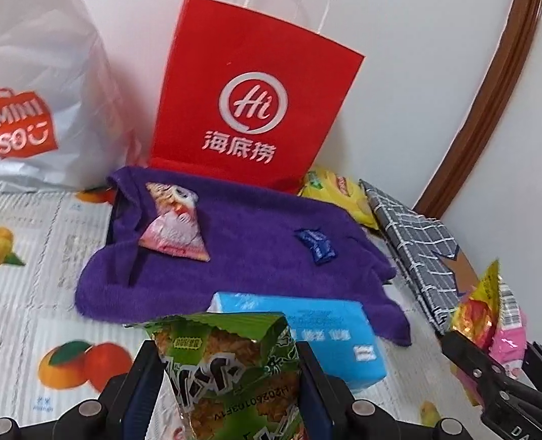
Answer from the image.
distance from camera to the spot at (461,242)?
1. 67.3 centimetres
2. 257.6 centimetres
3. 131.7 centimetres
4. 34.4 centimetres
1. 67.3 centimetres
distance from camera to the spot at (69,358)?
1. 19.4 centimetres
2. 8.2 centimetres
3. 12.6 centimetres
1. 19.4 centimetres
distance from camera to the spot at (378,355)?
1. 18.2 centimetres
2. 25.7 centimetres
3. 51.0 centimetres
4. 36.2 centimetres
2. 25.7 centimetres
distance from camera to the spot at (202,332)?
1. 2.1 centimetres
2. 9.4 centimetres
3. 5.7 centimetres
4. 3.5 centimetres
2. 9.4 centimetres
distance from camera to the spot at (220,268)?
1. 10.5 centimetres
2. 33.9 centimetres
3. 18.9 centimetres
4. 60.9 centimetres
2. 33.9 centimetres
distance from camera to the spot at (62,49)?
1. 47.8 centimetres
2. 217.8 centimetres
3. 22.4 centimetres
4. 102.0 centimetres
3. 22.4 centimetres
